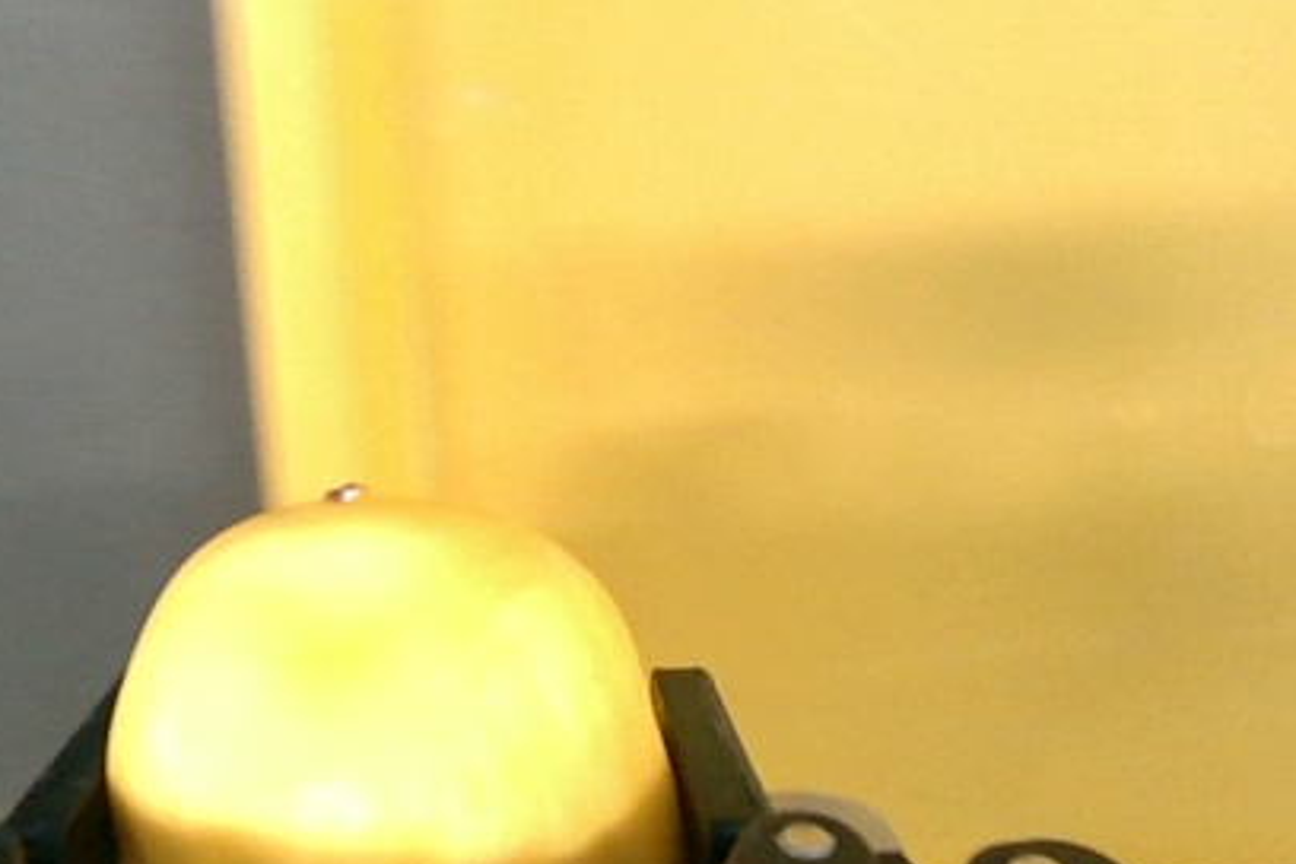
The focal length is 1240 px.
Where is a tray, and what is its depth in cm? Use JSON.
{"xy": [871, 138], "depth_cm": 23.0}
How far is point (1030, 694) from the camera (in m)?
0.249
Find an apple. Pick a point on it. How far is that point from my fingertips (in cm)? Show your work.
Where the fingertips would meet: pixel (418, 777), depth: about 16.4 cm
Apple: pixel (392, 773), depth: about 11.2 cm
Ahead = object depth - fingertip depth = 11.2 - 16.4 = -5.2 cm
Right of the fingertips: about 0.1 cm
Down from the fingertips: about -2.0 cm
Straight-line distance = sqrt(ahead^2 + right^2 + down^2) = sqrt((-5.2)^2 + 0.1^2 + (-2.0)^2) = 5.6 cm
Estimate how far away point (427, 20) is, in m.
0.225
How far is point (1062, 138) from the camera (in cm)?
23.1
